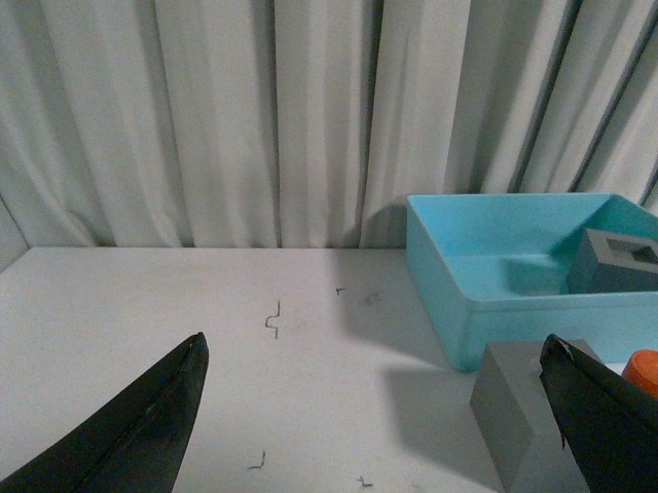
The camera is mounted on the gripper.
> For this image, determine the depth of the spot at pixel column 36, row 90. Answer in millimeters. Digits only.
510
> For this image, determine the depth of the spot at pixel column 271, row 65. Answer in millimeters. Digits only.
497
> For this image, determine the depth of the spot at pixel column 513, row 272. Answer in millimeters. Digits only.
589
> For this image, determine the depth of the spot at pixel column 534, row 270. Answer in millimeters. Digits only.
596
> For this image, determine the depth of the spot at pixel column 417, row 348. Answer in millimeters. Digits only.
460
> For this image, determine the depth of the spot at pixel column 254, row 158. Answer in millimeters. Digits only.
552
